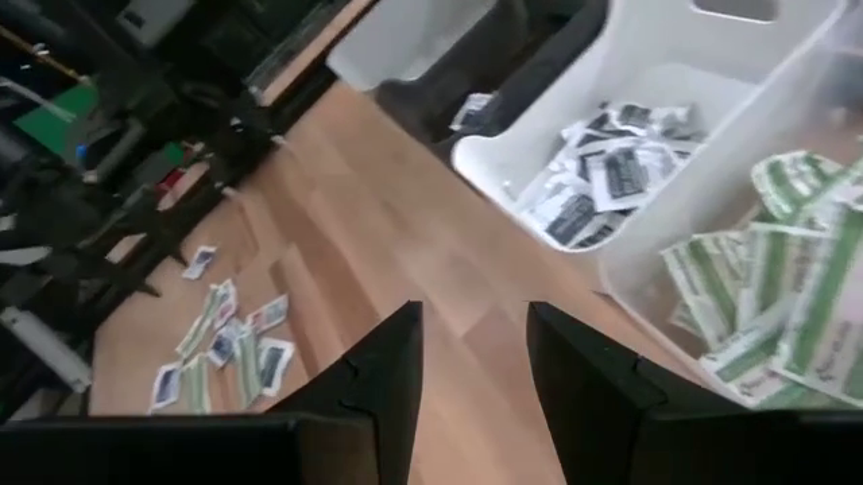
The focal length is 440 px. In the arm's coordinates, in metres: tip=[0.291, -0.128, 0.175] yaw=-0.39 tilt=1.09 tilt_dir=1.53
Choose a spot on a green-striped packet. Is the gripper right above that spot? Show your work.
Green-striped packet: at (819, 350)
Spot straight below the gripper: (643, 444)
Gap right in the picture ≈ 0.086 m
Gap up in the picture ≈ 0.022 m
Picture right, in the arm's axes = (cos(yaw), sin(yaw)) = (cos(-0.39), sin(-0.39)) = (0.925, -0.380)
Picture up, in the arm's axes = (-sin(yaw), cos(yaw)) = (0.380, 0.925)
Move = gap right · picture right + gap up · picture up = 0.086 · (0.925, -0.380) + 0.022 · (0.380, 0.925) = (0.088, -0.012) m
Target = tip + move = (0.291, -0.128) + (0.088, -0.012) = (0.379, -0.140) m
Length of the move = √(0.088² + (-0.012)²) = 0.089 m
Lined up (within 0.02 m)? 0.089 ≥ 0.02, so no
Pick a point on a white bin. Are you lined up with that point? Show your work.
White bin: at (676, 54)
Spot straight below the gripper: (643, 444)
Gap right in the picture ≈ 0.096 m
Gap up in the picture ≈ 0.257 m
Picture right, in the arm's axes = (cos(yaw), sin(yaw)) = (cos(-0.39), sin(-0.39)) = (0.925, -0.380)
Picture up, in the arm's axes = (-sin(yaw), cos(yaw)) = (0.380, 0.925)
Move = gap right · picture right + gap up · picture up = 0.096 · (0.925, -0.380) + 0.257 · (0.380, 0.925) = (0.186, 0.201) m
Target = tip + move = (0.291, -0.128) + (0.186, 0.201) = (0.477, 0.073) m
Length of the move = √(0.186² + 0.201²) = 0.274 m
Lined up (within 0.02 m)? 0.274 ≥ 0.02, so no
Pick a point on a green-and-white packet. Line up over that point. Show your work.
Green-and-white packet: at (250, 385)
Spot straight below the gripper: (643, 444)
Gap right in the picture ≈ -0.337 m
Gap up in the picture ≈ 0.081 m
Picture right, in the arm's axes = (cos(yaw), sin(yaw)) = (cos(-0.39), sin(-0.39)) = (0.925, -0.380)
Picture up, in the arm's axes = (-sin(yaw), cos(yaw)) = (0.380, 0.925)
Move = gap right · picture right + gap up · picture up = -0.337 · (0.925, -0.380) + 0.081 · (0.380, 0.925) = (-0.281, 0.203) m
Target = tip + move = (0.291, -0.128) + (-0.281, 0.203) = (0.010, 0.075) m
Length of the move = √((-0.281)² + 0.203²) = 0.347 m
Already lined up (within 0.02 m)? 0.347 ≥ 0.02, so no
